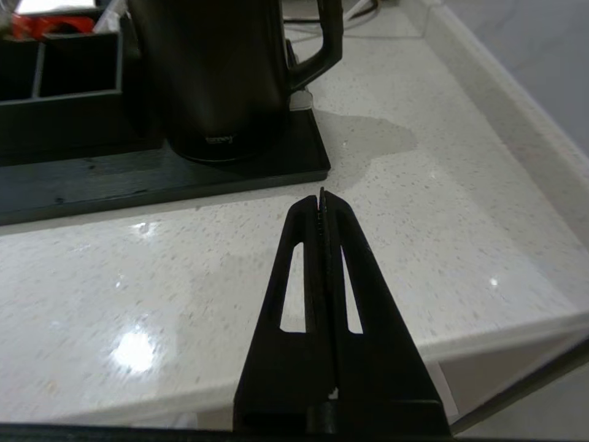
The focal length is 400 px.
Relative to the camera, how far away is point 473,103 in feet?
1.496

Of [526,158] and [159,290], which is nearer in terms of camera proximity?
[159,290]

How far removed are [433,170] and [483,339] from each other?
0.170m

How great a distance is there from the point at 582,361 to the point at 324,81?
412 mm

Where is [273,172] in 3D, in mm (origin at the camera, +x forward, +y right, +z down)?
(377, -19, -46)

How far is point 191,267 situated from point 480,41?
0.401 metres

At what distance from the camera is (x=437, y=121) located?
43.9cm

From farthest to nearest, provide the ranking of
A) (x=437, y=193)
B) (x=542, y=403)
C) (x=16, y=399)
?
(x=542, y=403) → (x=437, y=193) → (x=16, y=399)

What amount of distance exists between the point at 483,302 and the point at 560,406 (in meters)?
0.284

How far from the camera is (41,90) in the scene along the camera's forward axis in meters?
0.374

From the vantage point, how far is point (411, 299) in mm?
309

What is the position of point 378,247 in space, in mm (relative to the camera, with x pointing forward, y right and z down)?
(339, 71, 22)

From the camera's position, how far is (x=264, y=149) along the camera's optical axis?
396 millimetres

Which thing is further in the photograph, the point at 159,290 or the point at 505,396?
the point at 505,396

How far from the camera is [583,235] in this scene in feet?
1.106

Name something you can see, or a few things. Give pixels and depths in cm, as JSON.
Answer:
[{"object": "kettle", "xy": [218, 73], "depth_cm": 31.9}, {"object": "raised ledge", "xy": [537, 153], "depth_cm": 37.8}]

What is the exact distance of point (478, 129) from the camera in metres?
0.431

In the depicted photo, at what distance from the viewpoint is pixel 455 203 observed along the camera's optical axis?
1.207 ft
